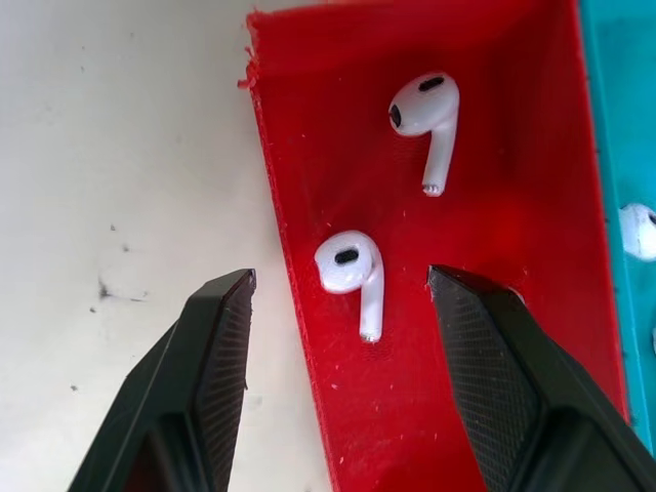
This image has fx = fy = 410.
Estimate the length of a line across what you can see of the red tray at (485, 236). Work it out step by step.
Real span ≈ 9.2 cm
Edges: (285, 262), (604, 222)
Span in the image = √((604 - 285)² + (262 - 222)²) = 321 px
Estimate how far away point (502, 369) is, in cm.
6.6
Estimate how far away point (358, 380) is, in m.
0.139
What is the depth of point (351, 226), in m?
0.136
